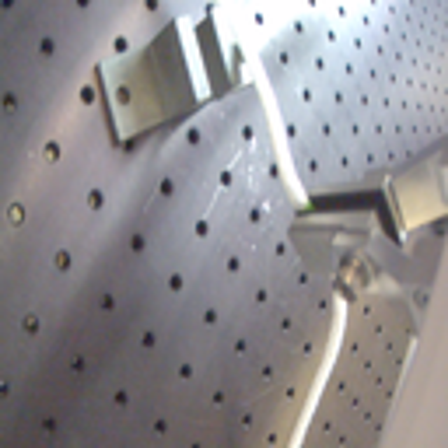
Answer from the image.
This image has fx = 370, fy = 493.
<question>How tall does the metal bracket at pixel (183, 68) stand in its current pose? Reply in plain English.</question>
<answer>The metal bracket at pixel (183, 68) rises 2.9 cm from the table.</answer>
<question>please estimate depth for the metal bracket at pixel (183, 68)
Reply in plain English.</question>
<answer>The photo places the metal bracket at pixel (183, 68) at a depth of 14.9 cm.</answer>
